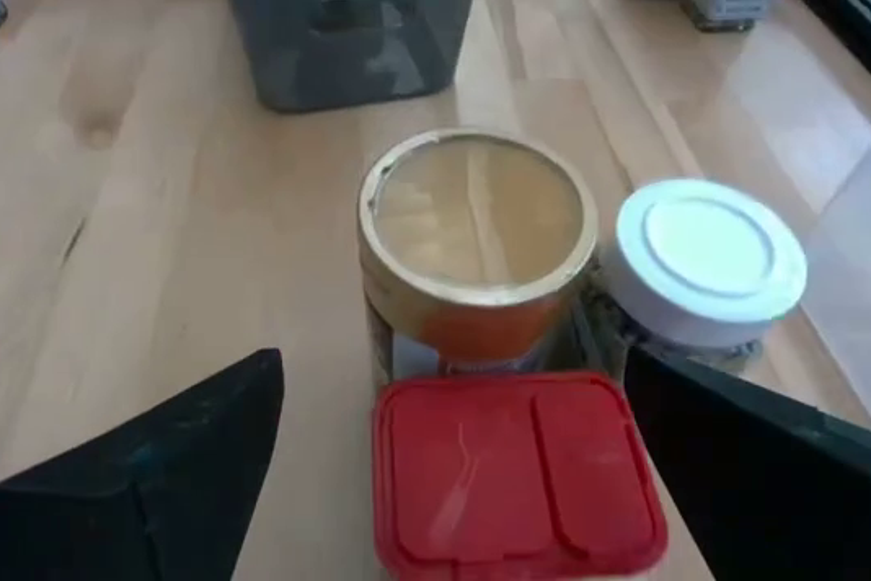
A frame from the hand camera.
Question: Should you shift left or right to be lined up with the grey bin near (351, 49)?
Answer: Left.

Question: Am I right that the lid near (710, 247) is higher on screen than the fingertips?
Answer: Yes.

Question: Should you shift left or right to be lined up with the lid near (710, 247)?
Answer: Right.

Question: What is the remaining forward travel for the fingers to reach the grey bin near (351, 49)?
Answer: 21.8cm.

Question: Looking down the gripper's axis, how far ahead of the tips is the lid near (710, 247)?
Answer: 2.8cm.

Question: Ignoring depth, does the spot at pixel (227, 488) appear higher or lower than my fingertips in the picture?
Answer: Lower.

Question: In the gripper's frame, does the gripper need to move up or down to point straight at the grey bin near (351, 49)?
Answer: Up.

